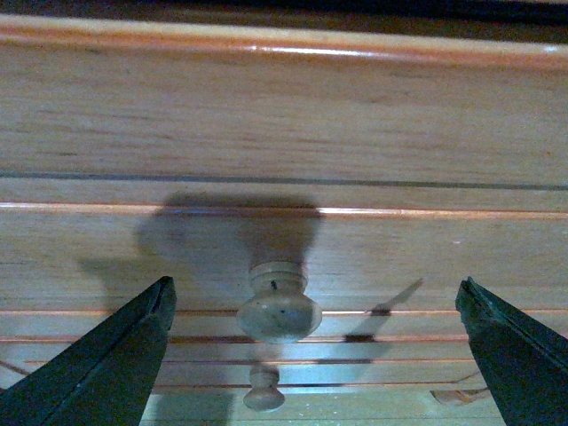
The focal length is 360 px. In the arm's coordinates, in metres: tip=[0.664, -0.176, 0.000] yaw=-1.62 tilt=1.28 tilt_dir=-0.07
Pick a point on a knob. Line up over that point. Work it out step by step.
Knob: pixel (277, 309)
Spot straight below the gripper: (314, 292)
Error right in the image: about -0.012 m
Error up in the image: about -0.009 m
Image right, in the arm's axes = (cos(yaw), sin(yaw)) = (cos(-1.62), sin(-1.62)) = (-0.049, -0.999)
Image up, in the arm's axes = (-sin(yaw), cos(yaw)) = (0.999, -0.049)
Move = error right * image right + error up * image up = -0.012 * (-0.049, -0.999) + (-0.009) * (0.999, -0.049) = (-0.008, 0.012) m
Goal = tip + move = (0.664, -0.176) + (-0.008, 0.012) = (0.656, -0.164) m
Distance to move = sqrt((-0.008)^2 + 0.012^2) = 0.014 m
Lined up to begin with (within 0.02 m)? 0.014 < 0.02, so yes
